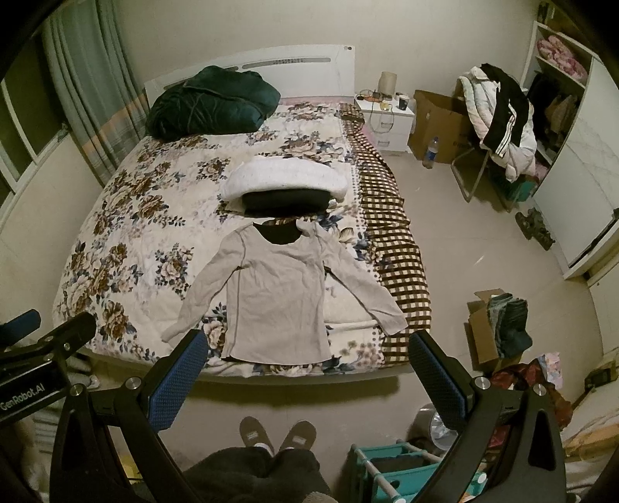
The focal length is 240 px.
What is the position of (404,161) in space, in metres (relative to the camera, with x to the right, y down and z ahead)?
(0.862, -0.911, 1.858)

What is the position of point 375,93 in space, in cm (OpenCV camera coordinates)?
(56.3, -142.6, 155.1)

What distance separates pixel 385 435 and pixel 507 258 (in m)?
1.517

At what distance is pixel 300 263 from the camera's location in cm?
76.4

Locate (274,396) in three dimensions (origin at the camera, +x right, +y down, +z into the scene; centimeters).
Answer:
(-15.5, 60.9, 97.2)

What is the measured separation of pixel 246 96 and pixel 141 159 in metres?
0.813

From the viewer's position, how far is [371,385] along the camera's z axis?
99.2cm

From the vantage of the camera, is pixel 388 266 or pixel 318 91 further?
pixel 318 91

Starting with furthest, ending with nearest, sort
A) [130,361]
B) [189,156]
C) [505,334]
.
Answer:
1. [189,156]
2. [505,334]
3. [130,361]

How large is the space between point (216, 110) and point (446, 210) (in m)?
1.759

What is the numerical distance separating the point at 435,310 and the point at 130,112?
2690 millimetres

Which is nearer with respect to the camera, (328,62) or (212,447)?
(212,447)

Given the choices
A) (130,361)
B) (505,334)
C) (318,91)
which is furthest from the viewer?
(318,91)

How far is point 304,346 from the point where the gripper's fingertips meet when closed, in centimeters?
56.6

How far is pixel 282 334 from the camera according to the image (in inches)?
26.56

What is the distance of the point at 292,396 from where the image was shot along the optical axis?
97.6cm

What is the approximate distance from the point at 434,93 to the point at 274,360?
2.385 metres

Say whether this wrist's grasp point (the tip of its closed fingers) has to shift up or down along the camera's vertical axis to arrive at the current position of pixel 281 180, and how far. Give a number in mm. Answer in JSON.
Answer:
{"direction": "up", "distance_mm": 327}

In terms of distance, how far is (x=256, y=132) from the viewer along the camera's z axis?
4.137 feet

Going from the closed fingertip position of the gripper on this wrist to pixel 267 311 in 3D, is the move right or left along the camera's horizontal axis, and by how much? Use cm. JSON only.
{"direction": "left", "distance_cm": 12.3}

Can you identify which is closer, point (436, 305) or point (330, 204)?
point (330, 204)

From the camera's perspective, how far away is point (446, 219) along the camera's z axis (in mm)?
1531

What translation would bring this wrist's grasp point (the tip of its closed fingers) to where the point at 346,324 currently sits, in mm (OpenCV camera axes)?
(112, 140, 550)

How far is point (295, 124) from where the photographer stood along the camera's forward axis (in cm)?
129.3

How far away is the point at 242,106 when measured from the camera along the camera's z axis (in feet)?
3.944

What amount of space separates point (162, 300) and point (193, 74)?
1.816 metres

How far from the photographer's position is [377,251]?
78.0 cm
